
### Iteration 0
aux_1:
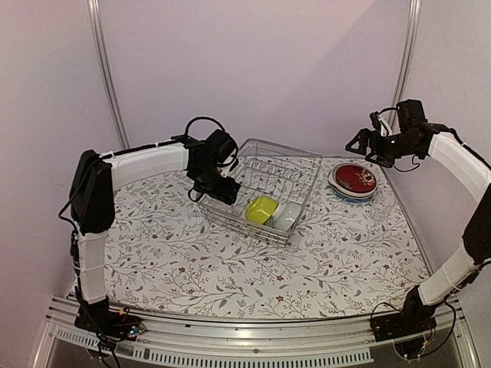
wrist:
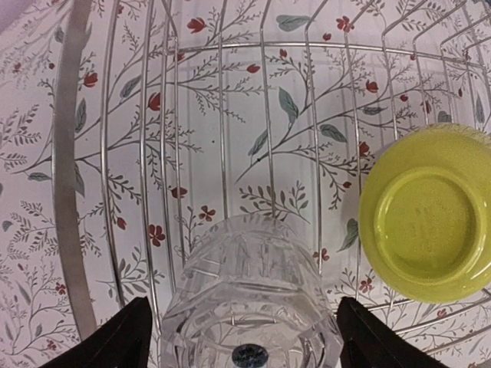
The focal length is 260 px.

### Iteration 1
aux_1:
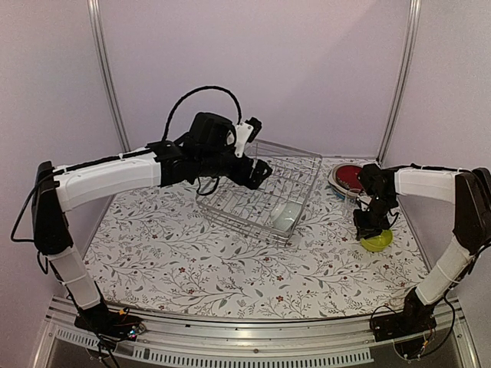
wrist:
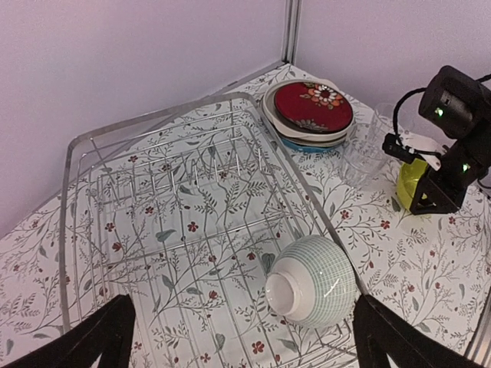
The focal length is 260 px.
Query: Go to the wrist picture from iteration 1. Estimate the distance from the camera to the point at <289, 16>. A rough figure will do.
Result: I'd estimate 61 centimeters.
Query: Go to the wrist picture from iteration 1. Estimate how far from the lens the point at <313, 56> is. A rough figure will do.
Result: Roughly 67 centimeters.

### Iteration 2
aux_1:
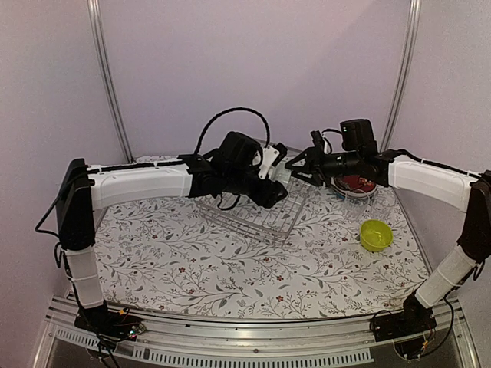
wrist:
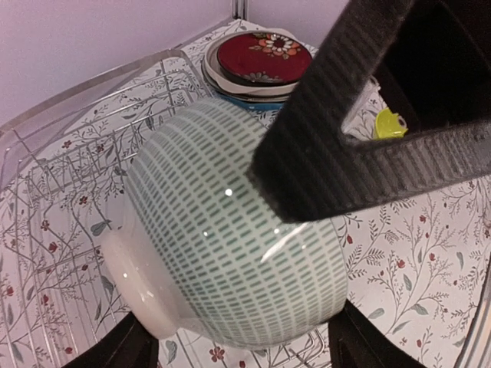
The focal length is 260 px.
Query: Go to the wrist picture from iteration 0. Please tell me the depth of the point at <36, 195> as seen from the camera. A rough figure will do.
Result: About 20 centimeters.
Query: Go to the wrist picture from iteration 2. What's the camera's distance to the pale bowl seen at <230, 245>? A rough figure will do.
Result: 6 centimeters.
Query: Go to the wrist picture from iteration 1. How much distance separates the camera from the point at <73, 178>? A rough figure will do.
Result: The depth is 45 centimeters.
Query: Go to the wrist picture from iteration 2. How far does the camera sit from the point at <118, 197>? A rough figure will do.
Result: It's about 33 centimeters away.
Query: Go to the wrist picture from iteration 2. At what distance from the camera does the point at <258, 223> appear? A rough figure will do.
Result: Estimated at 6 centimeters.
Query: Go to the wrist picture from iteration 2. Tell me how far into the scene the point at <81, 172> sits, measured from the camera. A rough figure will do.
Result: The camera is 35 centimeters from the point at <81, 172>.
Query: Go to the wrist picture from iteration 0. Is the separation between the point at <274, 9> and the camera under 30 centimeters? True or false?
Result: True.
